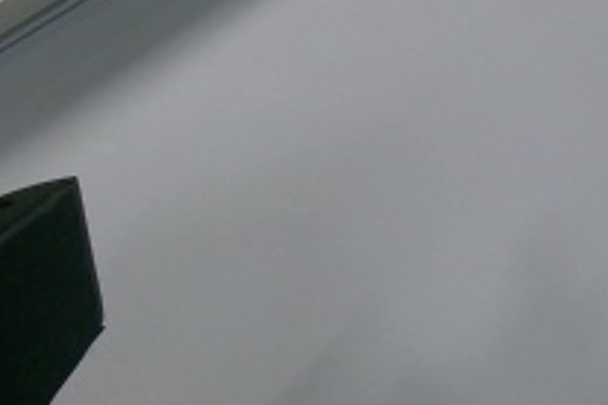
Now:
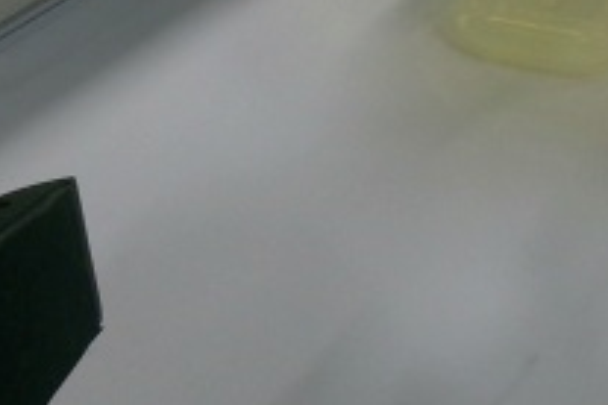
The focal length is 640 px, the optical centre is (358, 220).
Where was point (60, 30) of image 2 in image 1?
[61, 45]
